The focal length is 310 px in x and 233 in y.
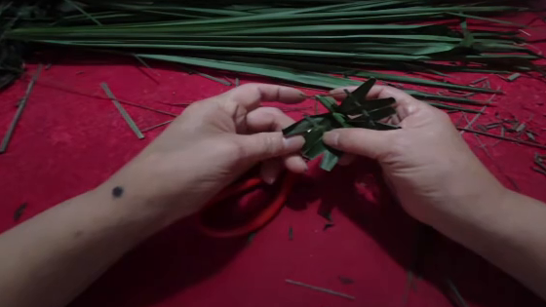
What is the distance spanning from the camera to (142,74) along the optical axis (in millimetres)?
357

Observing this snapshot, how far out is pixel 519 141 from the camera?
0.251 meters

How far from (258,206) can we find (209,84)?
176 millimetres

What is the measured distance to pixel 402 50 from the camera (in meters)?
0.296

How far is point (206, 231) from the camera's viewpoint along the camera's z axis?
258 mm

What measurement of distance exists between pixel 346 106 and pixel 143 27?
307 mm

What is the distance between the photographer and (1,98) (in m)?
0.367

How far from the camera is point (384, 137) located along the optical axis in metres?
0.180

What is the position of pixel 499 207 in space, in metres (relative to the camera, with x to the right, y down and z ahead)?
(0.115, 0.037, 0.161)

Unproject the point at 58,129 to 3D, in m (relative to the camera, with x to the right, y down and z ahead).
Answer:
(-0.199, -0.035, 0.335)

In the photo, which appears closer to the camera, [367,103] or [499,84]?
[367,103]

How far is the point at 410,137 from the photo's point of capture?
0.176 meters

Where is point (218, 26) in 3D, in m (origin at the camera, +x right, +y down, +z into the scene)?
(-0.070, -0.198, 0.348)

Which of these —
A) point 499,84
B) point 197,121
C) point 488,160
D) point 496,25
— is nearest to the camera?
point 197,121

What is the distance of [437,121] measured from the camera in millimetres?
183

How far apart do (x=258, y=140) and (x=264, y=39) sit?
20.0 centimetres

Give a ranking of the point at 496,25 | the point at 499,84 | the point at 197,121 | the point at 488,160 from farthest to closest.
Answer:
the point at 496,25
the point at 499,84
the point at 488,160
the point at 197,121

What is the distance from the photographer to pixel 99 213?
186mm

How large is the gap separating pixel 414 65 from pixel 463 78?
0.056m

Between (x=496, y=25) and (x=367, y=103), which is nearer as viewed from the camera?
(x=367, y=103)

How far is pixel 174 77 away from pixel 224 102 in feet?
0.600

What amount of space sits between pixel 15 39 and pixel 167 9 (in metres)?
0.175
